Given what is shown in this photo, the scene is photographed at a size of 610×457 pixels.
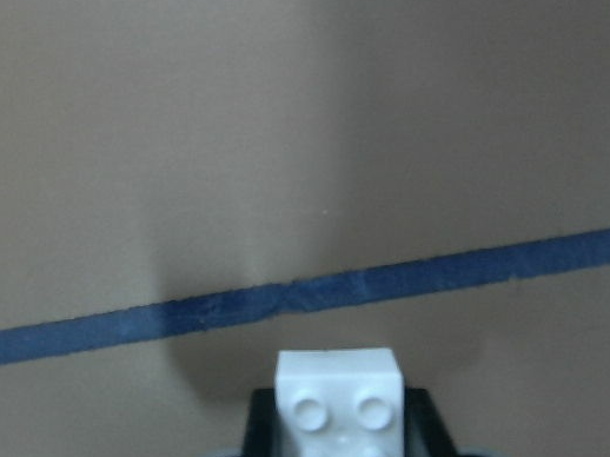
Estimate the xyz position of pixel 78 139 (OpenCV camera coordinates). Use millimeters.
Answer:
(-67, -26, 160)

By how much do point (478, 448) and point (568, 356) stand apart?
0.039m

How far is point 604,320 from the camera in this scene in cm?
16.2

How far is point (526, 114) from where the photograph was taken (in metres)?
0.156

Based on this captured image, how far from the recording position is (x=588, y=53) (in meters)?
0.154

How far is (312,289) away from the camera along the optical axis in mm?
163

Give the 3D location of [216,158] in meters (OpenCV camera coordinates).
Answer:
(-0.026, -0.021, 0.160)

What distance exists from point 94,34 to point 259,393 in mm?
113

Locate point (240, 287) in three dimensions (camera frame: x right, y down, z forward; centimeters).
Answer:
(-1.9, 1.8, 16.3)

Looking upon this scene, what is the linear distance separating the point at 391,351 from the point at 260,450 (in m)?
0.054

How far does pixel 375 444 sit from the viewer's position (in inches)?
5.72

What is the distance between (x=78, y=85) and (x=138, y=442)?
109 mm

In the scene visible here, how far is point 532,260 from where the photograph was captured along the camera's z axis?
0.527 feet

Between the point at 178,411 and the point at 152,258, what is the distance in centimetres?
4.8

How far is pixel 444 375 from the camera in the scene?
16.5 cm

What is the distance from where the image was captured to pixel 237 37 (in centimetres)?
15.6

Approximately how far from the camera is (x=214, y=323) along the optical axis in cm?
16.4

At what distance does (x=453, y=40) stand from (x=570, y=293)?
81mm
